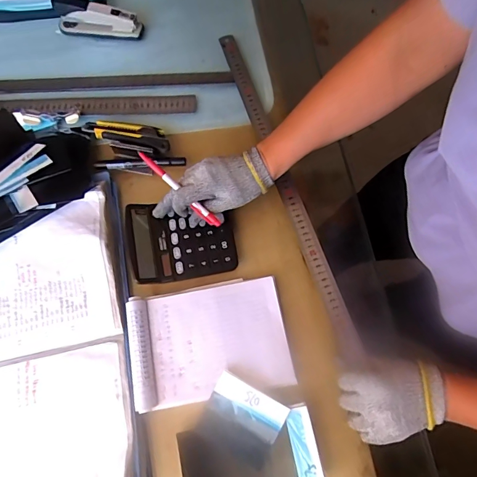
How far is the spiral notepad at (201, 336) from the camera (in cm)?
49.2
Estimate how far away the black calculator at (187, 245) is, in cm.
52.9
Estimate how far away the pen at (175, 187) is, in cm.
50.8
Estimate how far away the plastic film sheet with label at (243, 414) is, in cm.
46.6
